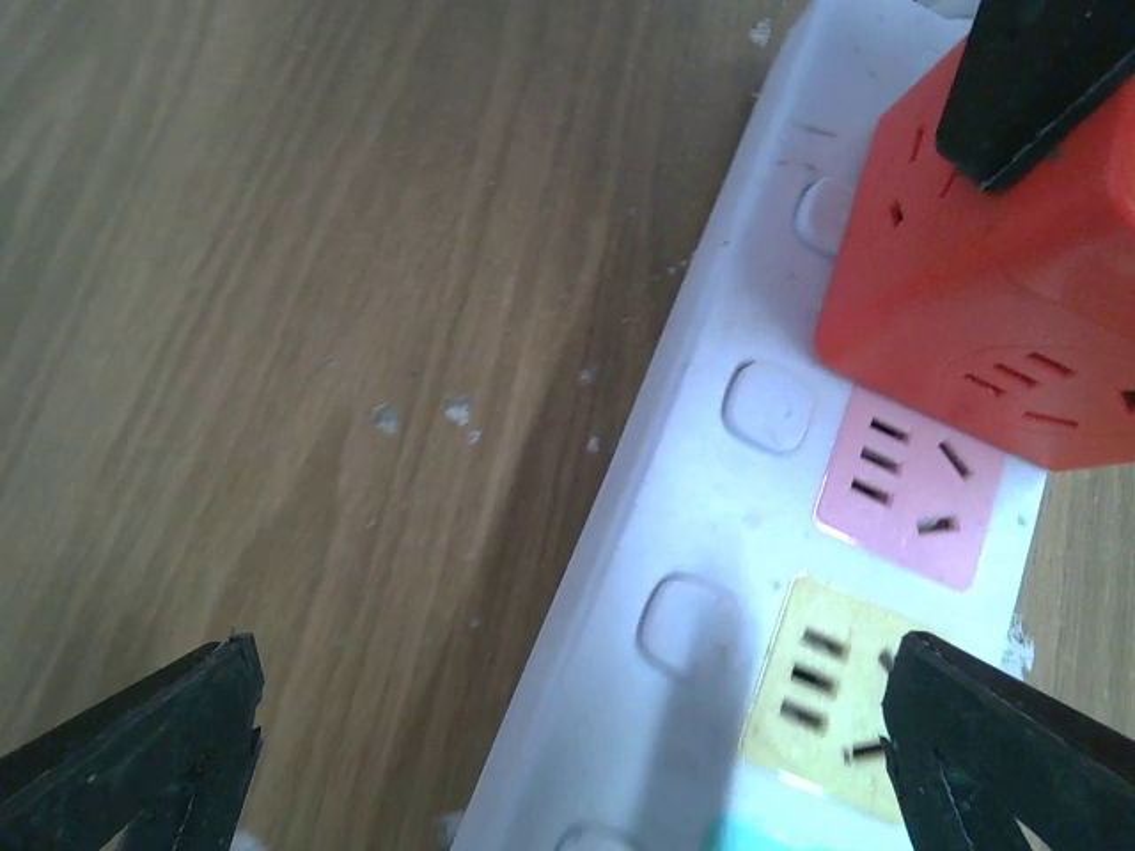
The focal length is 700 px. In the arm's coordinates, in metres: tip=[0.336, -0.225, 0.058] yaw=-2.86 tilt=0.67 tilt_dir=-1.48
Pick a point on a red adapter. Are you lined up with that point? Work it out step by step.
Red adapter: at (979, 305)
Where the gripper would land, going straight down: (552, 667)
Gap right in the picture ~ 0.056 m
Gap up in the picture ~ 0.050 m
Picture right, in the arm's axes = (cos(yaw), sin(yaw)) = (cos(-2.86), sin(-2.86)) = (-0.961, -0.278)
Picture up, in the arm's axes = (-sin(yaw), cos(yaw)) = (0.278, -0.961)
Move = gap right * picture right + gap up * picture up = 0.056 * (-0.961, -0.278) + 0.050 * (0.278, -0.961) = (-0.040, -0.064) m
Goal = tip + move = (0.336, -0.225) + (-0.040, -0.064) = (0.296, -0.289) m
Distance to move = sqrt((-0.040)**2 + (-0.064)**2) = 0.075 m
Lined up (within 0.02 m)? 0.075 >= 0.02, so no
